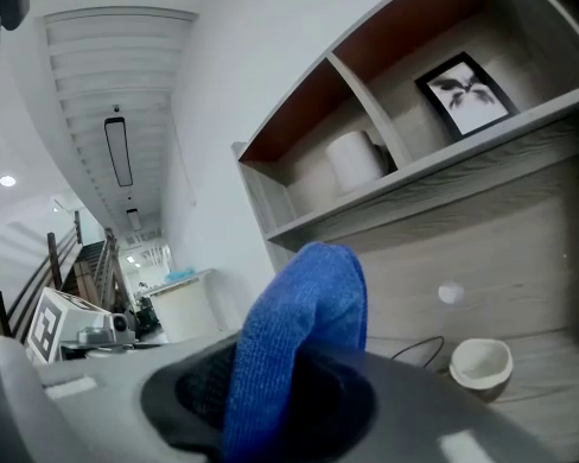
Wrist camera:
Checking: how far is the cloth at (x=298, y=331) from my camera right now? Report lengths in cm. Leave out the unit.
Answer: 7.2
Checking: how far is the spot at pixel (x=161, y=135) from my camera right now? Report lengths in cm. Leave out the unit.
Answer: 182.9
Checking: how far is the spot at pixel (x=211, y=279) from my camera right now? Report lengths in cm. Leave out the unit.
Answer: 143.0
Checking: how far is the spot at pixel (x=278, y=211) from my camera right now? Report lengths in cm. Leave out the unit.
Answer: 46.7
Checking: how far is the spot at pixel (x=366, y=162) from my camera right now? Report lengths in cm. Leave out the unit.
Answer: 26.2
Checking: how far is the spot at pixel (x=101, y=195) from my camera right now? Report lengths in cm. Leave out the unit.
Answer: 201.8
